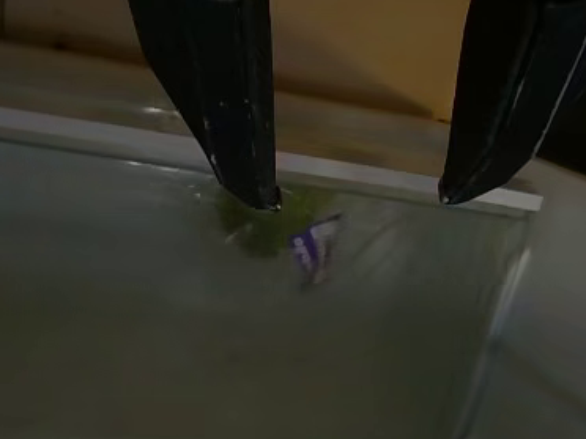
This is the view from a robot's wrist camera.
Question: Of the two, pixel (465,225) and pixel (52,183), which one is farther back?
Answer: Pixel (465,225)

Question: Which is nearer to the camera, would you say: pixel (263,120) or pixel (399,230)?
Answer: Pixel (263,120)

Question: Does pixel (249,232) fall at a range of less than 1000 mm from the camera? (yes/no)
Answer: Yes

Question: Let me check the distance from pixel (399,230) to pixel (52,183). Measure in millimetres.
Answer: 252 mm

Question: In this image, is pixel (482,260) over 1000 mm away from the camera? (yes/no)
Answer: No

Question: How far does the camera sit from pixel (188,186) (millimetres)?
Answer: 443 mm

